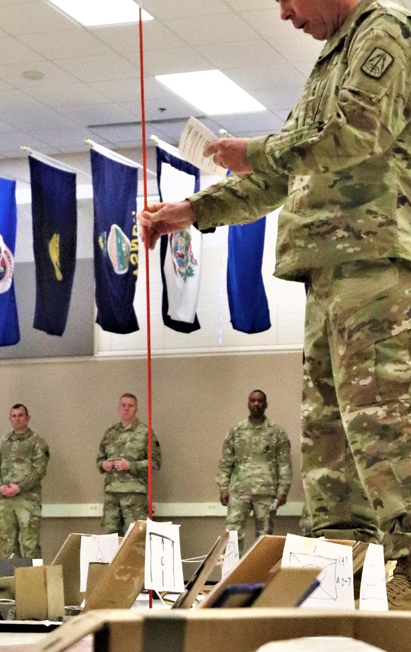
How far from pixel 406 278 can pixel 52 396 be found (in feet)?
34.8

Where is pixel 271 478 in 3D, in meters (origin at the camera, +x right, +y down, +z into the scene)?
(0.62, 1.44, 11.50)

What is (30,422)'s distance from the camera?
43.4ft

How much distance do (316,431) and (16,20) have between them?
23.6ft

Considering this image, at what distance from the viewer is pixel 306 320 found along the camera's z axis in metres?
2.87

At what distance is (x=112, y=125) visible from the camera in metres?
12.0

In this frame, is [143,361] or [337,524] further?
[143,361]

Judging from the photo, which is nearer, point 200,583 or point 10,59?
point 200,583

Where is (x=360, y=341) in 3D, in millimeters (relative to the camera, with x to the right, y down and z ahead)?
(337, 33, 2646)

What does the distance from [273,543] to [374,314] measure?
1171mm

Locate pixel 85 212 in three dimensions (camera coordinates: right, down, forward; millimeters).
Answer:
(-1279, -1208, 13189)

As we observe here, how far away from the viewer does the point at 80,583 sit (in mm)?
3414

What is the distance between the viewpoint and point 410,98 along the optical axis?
276cm

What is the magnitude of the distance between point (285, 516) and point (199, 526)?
3.07ft

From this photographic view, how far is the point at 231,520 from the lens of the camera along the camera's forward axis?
1147cm

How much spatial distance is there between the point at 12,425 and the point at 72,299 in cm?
151

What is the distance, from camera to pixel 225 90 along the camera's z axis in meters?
10.8

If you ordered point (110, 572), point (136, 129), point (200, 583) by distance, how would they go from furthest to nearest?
1. point (136, 129)
2. point (110, 572)
3. point (200, 583)

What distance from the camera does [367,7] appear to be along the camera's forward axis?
2804mm

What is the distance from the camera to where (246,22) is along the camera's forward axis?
9.29 metres

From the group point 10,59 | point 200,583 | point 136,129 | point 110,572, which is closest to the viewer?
point 200,583

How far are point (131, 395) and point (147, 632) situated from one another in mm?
11460

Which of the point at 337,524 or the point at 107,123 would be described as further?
the point at 107,123
